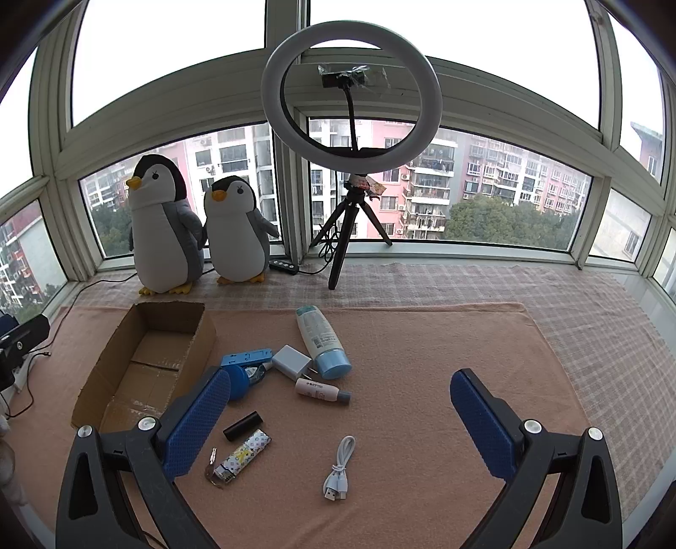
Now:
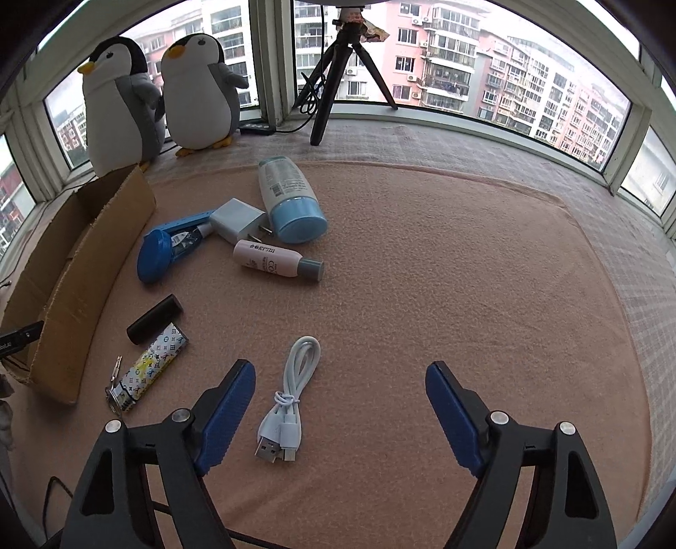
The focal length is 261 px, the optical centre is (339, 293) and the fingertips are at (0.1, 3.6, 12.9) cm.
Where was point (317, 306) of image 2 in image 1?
[349, 418]
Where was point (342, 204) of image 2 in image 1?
[358, 347]
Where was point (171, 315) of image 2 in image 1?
[256, 423]
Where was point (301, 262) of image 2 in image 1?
[339, 393]
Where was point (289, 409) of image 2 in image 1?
[341, 472]
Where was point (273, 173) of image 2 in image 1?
[310, 325]
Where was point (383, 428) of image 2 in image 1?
[391, 479]
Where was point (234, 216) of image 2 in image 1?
[291, 360]
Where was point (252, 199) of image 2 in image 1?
[297, 343]
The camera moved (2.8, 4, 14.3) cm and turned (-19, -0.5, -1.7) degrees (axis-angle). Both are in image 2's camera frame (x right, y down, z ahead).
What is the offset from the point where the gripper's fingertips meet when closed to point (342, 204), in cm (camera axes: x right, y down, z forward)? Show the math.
Match in image 1: (358, 347)
Lens distortion: too large to triangulate
Depth ≈ 24.5 cm
Right of the camera ≈ 0.3 cm
Down from the camera ≈ -8.7 cm
Offset = (right, down, depth) - fingertips = (0.3, -8.7, 24.5) - (0.1, 3.6, 12.9) = (0.2, -12.3, 11.6) cm
Would the fingertips close on that exact spot? no
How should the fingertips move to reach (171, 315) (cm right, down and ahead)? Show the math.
Match in image 1: (256, 423)
Lens distortion: too large to triangulate
Depth ≈ 16.8 cm
Right of the camera ≈ -12.7 cm
Down from the camera ≈ 1.7 cm
Offset = (right, down, depth) - fingertips = (-12.7, 1.7, 16.8) - (0.1, 3.6, 12.9) = (-12.8, -1.9, 3.9) cm
Would the fingertips close on that exact spot? no
